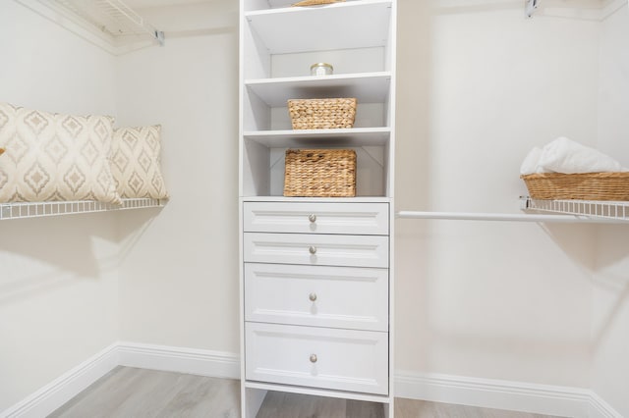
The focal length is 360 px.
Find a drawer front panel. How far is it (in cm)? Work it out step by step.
Pixel: (316, 295)
Opposite edges: (245, 290), (387, 301)
Size in the image = √((387 − 245)² + (301 − 290)²) = 142 px
True size ≈ 60.3 cm
Depth = focal length × true size ÷ size in the image = 360 × 60.3 ÷ 142 = 152.9 cm
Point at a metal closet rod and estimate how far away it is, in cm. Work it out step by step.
Pixel: (497, 218)
Opposite edges: (395, 214), (611, 220)
Size in the image = √((611 − 395)² + (220 − 214)²) = 216 px
True size ≈ 88.6 cm
Depth = focal length × true size ÷ size in the image = 360 × 88.6 ÷ 216 = 147.7 cm
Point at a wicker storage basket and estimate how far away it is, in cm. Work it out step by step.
Pixel: (319, 173)
Opposite edges: (284, 175), (355, 173)
Size in the image = √((355 − 284)² + (175 − 173)²) = 71 px
True size ≈ 30.8 cm
Depth = focal length × true size ÷ size in the image = 360 × 30.8 ÷ 71 = 156.2 cm
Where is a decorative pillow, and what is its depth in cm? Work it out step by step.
Pixel: (138, 162)
Opposite edges: (133, 128), (142, 196)
Size in the image = √((142 − 133)² + (196 − 128)²) = 69 px
True size ≈ 35.7 cm
Depth = focal length × true size ÷ size in the image = 360 × 35.7 ÷ 69 = 186.3 cm
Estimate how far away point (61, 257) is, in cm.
176.2
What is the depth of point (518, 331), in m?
1.754
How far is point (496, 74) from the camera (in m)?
1.738
